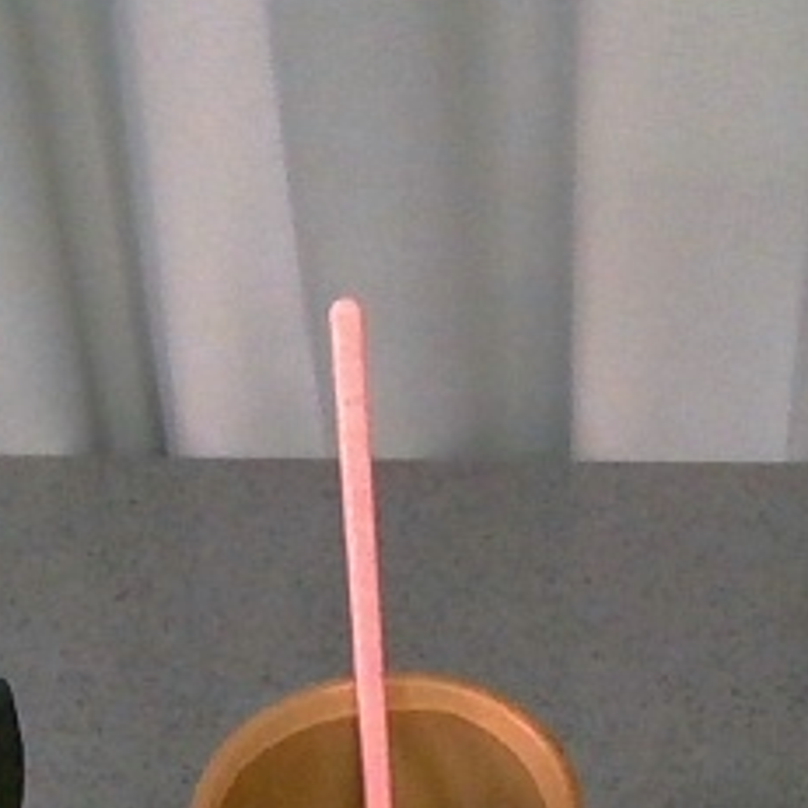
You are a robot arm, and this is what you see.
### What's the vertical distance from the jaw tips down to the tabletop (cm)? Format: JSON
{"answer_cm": 27.3}

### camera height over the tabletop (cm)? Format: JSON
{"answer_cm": 34.2}

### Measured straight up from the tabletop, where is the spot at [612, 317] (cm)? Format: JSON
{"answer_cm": 7.0}

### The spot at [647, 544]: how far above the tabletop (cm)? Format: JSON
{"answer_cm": 0.0}

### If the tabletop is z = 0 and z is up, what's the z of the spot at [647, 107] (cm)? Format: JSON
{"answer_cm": 16.7}

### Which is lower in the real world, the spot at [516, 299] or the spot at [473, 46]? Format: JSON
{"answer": "spot at [516, 299]"}

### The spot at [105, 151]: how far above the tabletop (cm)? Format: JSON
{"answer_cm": 13.6}

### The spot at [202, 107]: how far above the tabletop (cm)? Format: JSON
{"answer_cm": 16.9}

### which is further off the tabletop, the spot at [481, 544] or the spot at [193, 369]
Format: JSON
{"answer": "spot at [193, 369]"}

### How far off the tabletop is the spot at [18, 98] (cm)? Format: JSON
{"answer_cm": 16.7}

